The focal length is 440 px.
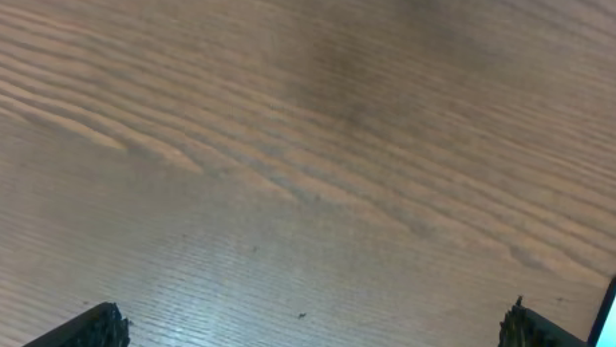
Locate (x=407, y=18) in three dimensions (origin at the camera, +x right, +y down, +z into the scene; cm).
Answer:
(7.8, -12.2, 33.9)

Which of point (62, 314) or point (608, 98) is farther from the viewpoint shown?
point (608, 98)

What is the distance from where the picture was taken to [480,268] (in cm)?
32.6

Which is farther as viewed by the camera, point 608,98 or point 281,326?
point 608,98

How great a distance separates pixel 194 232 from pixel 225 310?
0.200 ft

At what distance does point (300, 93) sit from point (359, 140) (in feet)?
0.187

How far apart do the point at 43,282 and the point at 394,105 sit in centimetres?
28.9

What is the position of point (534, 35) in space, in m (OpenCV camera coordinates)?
(0.181, -0.110, 0.342)

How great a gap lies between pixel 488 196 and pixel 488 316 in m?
0.091

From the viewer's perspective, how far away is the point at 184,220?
321mm

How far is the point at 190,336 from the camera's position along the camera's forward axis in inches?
12.39

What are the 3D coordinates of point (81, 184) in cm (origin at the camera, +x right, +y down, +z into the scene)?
(-16.6, 0.8, 32.1)

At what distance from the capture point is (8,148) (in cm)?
32.1

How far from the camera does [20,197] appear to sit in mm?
319

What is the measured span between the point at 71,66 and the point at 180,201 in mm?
131

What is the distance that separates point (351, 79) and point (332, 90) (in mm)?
17

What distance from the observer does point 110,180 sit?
0.322 meters

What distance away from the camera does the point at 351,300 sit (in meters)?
0.321

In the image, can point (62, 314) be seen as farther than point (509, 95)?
No

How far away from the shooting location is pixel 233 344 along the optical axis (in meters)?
0.315

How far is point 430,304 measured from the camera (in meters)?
0.322
